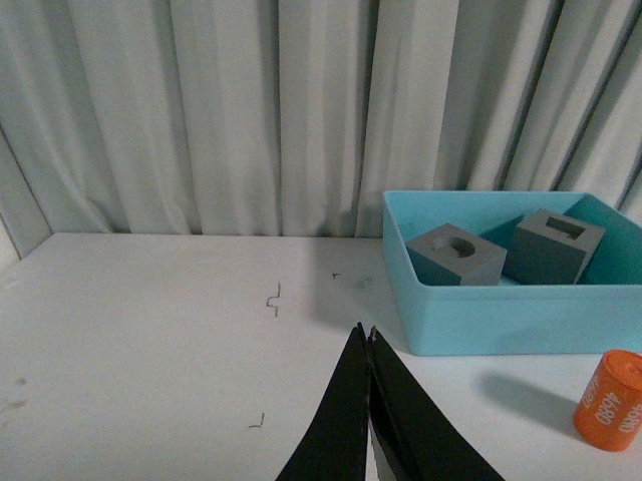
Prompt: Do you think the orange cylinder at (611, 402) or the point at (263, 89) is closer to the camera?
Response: Should be the orange cylinder at (611, 402).

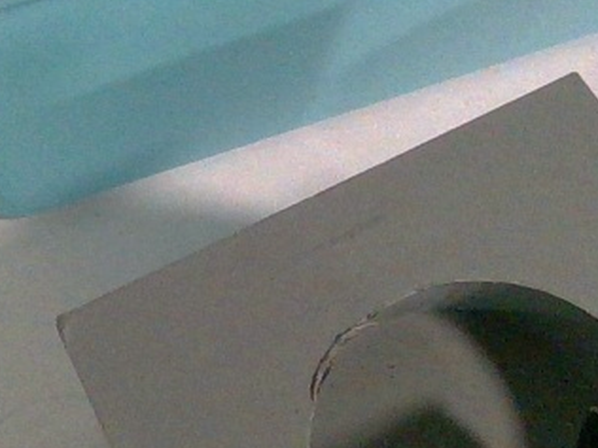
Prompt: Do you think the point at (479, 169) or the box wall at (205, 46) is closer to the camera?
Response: Should be the point at (479, 169).

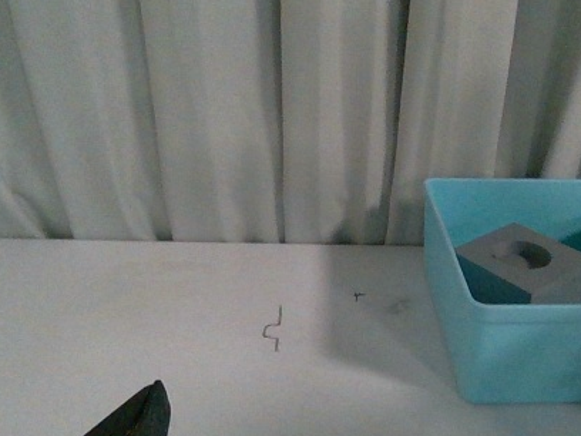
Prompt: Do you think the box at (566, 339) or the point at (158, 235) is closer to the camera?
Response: Should be the box at (566, 339).

